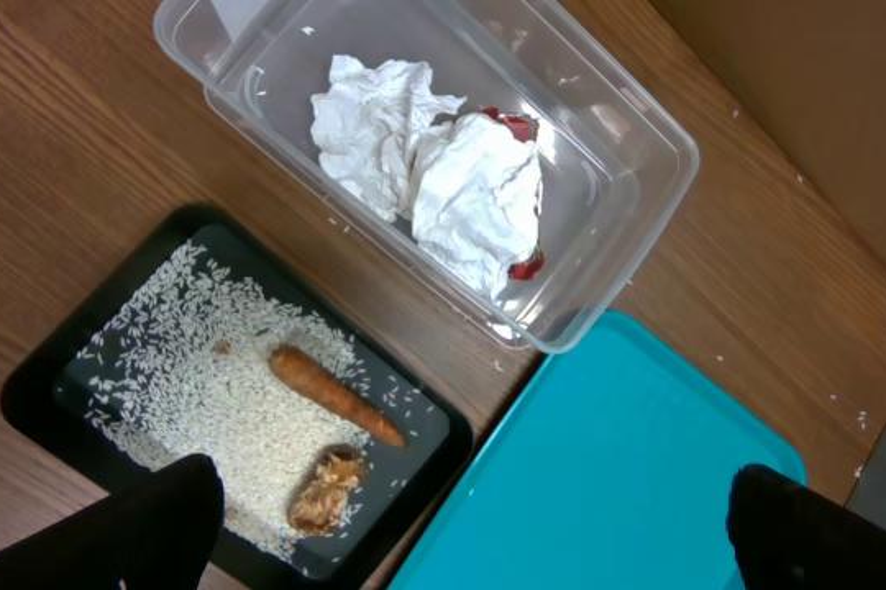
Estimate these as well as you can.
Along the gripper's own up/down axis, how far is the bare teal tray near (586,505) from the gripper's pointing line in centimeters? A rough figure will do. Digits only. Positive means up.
-30
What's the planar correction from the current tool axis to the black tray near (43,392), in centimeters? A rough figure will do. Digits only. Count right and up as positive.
[-30, -15]
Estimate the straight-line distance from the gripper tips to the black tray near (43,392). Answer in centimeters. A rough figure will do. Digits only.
40
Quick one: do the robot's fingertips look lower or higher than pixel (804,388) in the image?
lower
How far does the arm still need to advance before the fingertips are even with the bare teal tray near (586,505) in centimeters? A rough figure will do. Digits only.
27
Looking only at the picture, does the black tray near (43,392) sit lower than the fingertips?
no
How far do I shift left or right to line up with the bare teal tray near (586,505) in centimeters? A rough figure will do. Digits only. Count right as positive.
10
